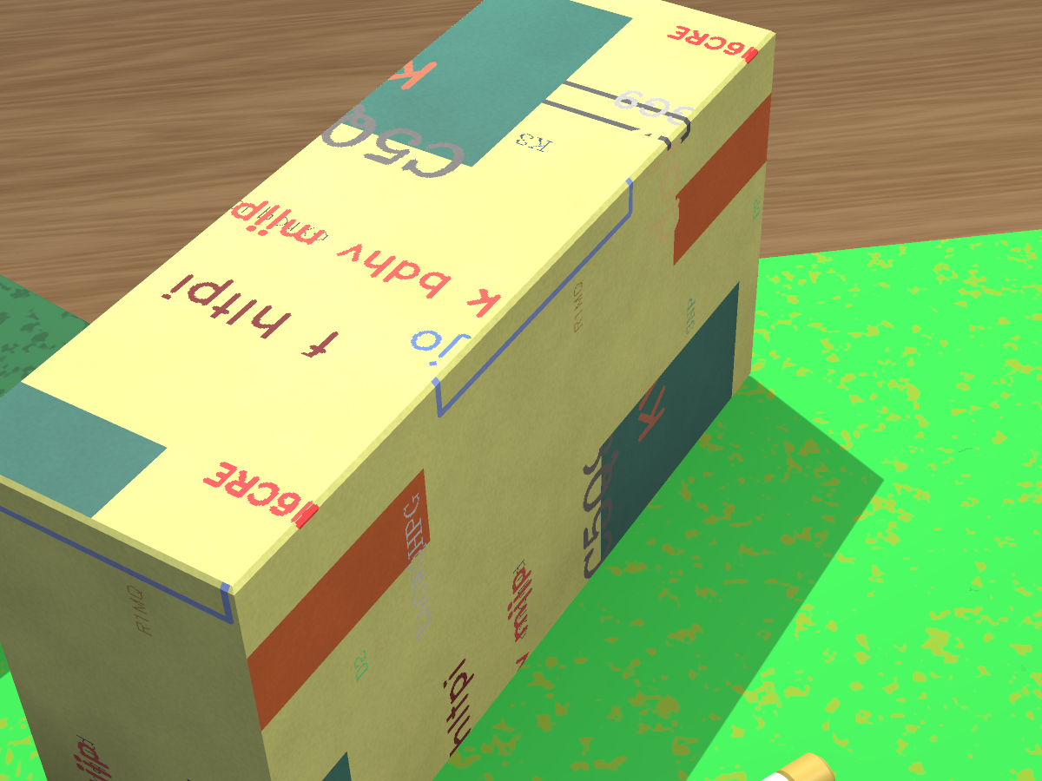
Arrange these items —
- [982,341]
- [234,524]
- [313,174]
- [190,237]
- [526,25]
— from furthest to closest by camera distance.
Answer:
[190,237] > [982,341] > [526,25] > [313,174] > [234,524]

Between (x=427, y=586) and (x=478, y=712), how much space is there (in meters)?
0.050

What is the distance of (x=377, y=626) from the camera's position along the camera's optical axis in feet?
0.990

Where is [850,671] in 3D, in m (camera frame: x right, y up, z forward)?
(0.066, -0.056, 0.363)

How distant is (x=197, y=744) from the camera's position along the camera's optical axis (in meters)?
0.294

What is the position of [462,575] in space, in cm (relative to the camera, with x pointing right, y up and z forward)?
(-1.1, -3.3, 32.5)

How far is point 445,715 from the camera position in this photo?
1.115ft

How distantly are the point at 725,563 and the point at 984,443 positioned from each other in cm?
7.1

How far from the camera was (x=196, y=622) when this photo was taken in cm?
26.9

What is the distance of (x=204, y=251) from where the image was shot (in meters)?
0.318

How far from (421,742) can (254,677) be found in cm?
7.0

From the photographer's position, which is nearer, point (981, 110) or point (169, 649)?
point (169, 649)

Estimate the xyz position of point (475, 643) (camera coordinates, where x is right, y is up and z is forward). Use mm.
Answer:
(-9, -48, 340)

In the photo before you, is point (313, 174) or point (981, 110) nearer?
point (313, 174)

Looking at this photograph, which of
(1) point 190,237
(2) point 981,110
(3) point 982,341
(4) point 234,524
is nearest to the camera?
(4) point 234,524

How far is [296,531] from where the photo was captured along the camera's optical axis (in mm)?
267

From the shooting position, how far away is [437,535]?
310 mm

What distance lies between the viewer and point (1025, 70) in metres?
2.257

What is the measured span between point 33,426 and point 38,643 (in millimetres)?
42

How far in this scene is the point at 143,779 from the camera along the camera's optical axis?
315mm

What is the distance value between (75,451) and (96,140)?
199.7cm

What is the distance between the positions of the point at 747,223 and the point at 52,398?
16.5cm

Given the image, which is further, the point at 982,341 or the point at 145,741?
the point at 982,341
